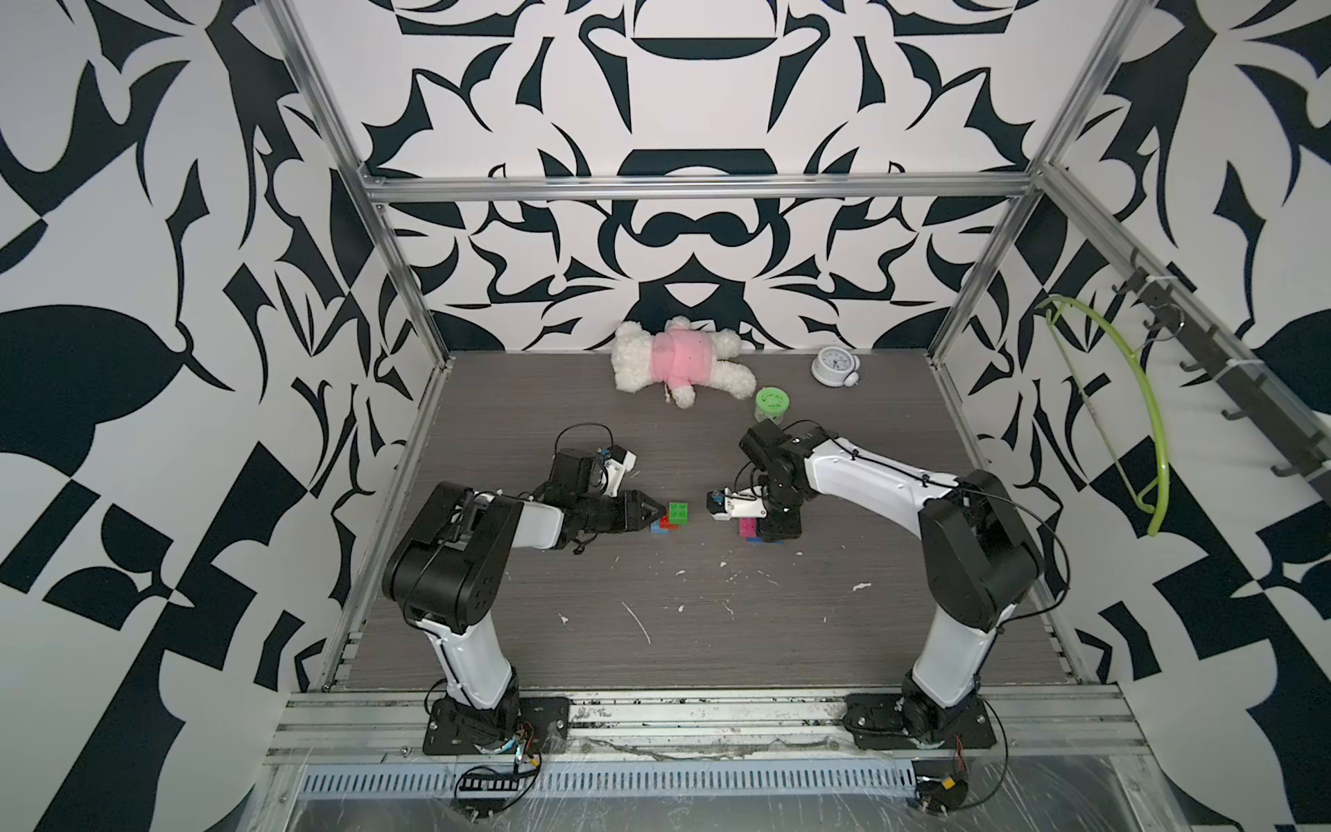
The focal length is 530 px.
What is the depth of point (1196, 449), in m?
0.68
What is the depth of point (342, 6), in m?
0.76
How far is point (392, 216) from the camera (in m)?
1.00
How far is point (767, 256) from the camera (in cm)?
108.8
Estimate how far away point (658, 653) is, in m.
0.82
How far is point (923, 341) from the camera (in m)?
1.27
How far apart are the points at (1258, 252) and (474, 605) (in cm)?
94.3
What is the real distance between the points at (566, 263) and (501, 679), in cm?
78.0
